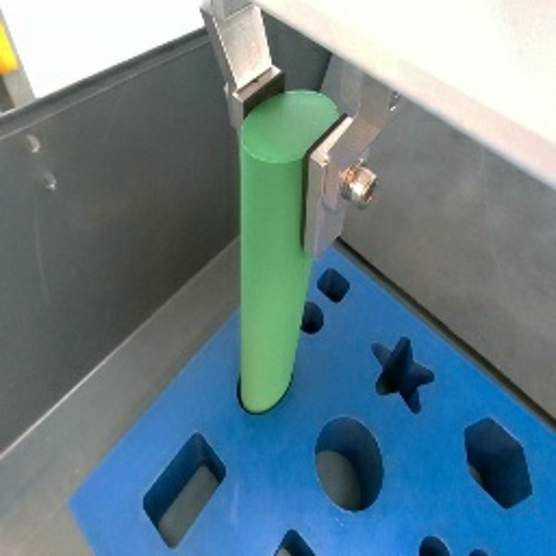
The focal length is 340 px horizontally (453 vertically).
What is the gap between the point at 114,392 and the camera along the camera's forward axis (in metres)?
0.266

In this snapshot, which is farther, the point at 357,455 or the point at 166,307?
the point at 166,307

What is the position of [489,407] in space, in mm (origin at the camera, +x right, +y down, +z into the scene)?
(150, 67, 232)

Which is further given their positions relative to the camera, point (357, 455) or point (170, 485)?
point (357, 455)

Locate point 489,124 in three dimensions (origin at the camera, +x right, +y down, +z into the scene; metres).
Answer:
(0.045, -0.024, 0.069)

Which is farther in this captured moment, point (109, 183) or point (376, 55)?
point (109, 183)

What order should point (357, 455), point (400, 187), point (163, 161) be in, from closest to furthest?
point (357, 455)
point (163, 161)
point (400, 187)

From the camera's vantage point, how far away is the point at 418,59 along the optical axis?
73mm

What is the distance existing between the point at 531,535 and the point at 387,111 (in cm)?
21.1

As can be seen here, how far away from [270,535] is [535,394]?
249 millimetres

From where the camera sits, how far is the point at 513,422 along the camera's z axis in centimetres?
22.8

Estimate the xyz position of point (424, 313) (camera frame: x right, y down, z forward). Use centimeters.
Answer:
(15.0, 2.7, 33.2)

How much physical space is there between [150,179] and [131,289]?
2.80 inches

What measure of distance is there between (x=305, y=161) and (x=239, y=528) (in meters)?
0.154

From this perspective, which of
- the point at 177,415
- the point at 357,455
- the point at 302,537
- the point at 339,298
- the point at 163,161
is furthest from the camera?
the point at 339,298

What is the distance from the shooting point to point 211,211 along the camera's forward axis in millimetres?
321

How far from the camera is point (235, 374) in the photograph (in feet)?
0.749

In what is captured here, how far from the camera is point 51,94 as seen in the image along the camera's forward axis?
0.202 metres

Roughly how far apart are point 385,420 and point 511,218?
0.605 ft

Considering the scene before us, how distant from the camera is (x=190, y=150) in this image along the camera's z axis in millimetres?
282

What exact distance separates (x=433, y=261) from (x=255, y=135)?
10.51 inches

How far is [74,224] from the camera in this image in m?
0.231

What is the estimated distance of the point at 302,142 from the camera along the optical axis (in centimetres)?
10.9
